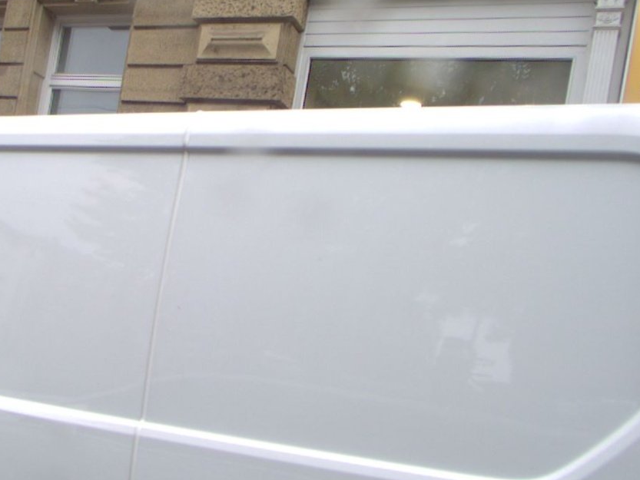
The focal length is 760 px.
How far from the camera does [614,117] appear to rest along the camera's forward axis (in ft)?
4.20

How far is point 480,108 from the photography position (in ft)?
4.43

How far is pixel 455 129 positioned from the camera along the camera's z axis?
4.34 ft

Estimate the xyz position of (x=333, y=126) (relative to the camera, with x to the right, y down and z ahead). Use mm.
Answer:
(15, -191, 1391)

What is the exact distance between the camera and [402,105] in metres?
1.43

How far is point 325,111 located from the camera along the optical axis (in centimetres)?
143

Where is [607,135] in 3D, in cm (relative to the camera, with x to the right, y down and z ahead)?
(41, -15, 126)

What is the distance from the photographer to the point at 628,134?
1244mm

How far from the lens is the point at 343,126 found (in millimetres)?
1387

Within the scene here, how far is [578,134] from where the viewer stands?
49.9 inches

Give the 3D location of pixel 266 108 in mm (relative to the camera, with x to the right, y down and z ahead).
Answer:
(-112, -241, 1489)

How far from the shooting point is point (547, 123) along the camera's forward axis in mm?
1283

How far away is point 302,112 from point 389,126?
182mm
